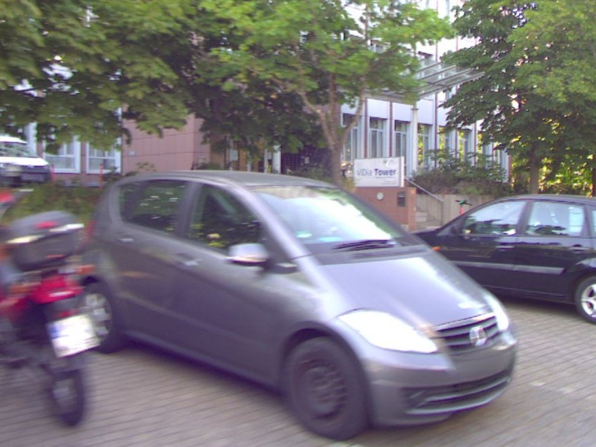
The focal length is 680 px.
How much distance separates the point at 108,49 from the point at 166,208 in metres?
7.51

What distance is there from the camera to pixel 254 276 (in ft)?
15.1

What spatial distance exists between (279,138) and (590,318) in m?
11.2

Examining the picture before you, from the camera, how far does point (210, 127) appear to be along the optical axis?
638 inches

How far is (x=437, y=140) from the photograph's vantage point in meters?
35.7

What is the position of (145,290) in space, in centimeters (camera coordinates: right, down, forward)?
(-122, 51, 537)

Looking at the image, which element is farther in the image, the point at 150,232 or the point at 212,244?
the point at 150,232

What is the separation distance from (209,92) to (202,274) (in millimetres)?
10580

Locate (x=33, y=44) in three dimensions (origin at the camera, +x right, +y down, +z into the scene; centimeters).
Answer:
(-441, -285, 1090)

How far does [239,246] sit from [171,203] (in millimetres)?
1248

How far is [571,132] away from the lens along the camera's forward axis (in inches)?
1018

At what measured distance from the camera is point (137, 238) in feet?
18.1

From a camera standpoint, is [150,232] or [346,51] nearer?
[150,232]

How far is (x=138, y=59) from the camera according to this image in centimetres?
1192

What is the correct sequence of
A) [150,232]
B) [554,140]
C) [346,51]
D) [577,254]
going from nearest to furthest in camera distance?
[150,232], [577,254], [346,51], [554,140]

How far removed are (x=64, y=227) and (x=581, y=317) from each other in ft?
21.9

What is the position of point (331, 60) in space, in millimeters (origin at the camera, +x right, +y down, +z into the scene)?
(709, -3438, 14879)

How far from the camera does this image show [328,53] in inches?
481

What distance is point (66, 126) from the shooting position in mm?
12326

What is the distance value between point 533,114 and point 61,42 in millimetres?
19337

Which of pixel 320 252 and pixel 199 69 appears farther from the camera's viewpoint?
pixel 199 69

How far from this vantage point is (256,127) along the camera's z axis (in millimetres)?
15991

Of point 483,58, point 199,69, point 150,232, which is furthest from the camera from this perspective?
point 483,58
